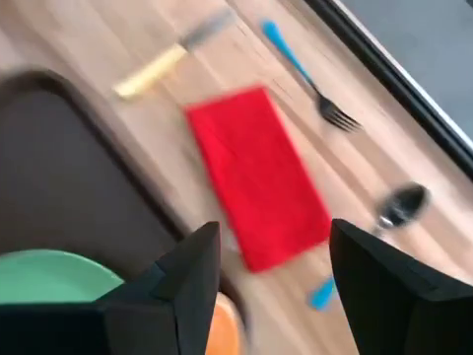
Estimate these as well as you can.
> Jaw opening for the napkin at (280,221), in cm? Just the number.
11.4
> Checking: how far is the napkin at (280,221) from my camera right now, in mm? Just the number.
394
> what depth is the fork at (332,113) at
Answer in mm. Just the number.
437
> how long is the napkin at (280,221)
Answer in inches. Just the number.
8.8
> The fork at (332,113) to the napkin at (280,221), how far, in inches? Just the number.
6.5
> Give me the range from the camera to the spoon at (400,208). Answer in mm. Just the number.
400
